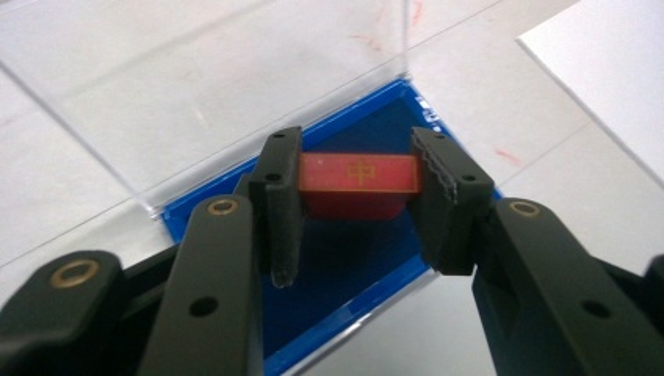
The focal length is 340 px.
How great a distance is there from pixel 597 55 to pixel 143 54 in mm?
264

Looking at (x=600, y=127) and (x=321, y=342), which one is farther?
(x=600, y=127)

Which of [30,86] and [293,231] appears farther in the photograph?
[30,86]

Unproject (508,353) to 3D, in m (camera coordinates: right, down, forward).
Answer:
(0.035, 0.033, 0.068)

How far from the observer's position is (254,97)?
0.182 m

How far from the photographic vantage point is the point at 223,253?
0.207ft

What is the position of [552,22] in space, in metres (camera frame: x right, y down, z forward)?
(0.136, -0.102, 0.208)

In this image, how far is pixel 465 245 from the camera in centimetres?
8.6

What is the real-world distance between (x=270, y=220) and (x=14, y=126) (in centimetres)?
17.4

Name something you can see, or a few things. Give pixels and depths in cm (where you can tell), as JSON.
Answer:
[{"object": "clear lid", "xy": [194, 94]}, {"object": "blue tray", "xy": [345, 259], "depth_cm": 14.2}, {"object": "red block", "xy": [359, 173], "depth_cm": 10.1}]

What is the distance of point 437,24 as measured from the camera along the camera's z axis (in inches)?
8.05

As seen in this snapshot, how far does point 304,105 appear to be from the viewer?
0.182m

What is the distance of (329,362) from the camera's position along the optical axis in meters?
0.142

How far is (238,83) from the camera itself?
18.4cm

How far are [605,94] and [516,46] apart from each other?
0.057 m

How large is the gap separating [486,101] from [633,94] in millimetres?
88

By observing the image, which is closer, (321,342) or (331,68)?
(321,342)

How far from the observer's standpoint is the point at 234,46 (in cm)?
19.2
